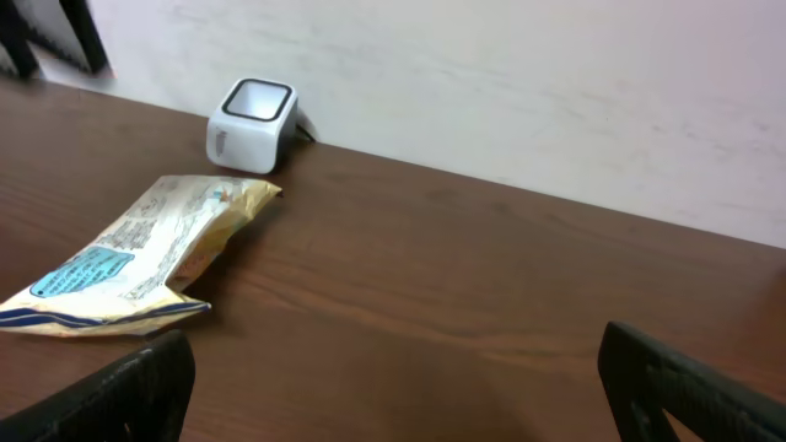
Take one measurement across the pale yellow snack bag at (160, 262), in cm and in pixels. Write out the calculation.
Physical size: about 19.3 cm
Edges: (67, 336), (263, 181)
Size in the image = sqrt((263 - 67)^2 + (336 - 181)^2) = 250 px
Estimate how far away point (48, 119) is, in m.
0.532
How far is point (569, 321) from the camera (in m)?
0.374
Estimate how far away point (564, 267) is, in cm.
45.2
